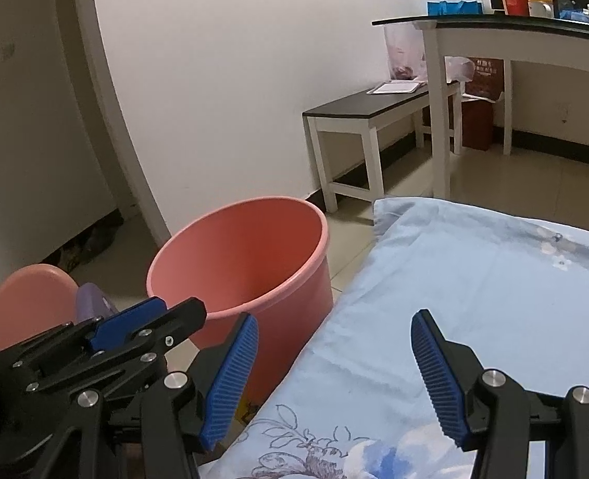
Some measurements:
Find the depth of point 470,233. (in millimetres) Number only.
318
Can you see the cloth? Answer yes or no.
yes
